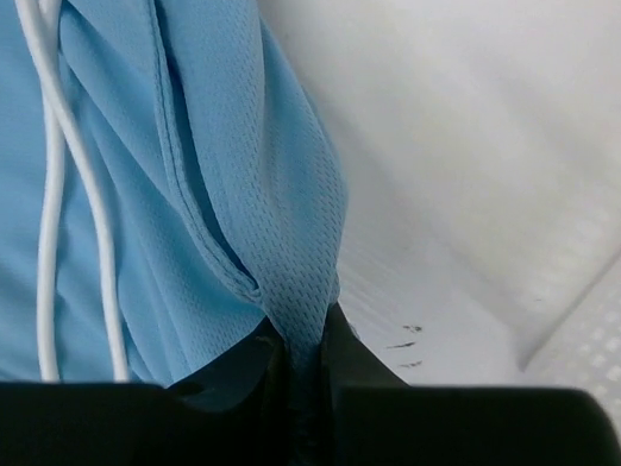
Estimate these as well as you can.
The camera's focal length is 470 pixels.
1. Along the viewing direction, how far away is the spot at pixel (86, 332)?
20.6 centimeters.
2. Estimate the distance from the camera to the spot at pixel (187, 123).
14.5 centimeters.
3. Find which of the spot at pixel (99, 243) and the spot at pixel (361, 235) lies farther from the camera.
The spot at pixel (361, 235).
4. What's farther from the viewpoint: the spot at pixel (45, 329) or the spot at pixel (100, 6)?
The spot at pixel (45, 329).
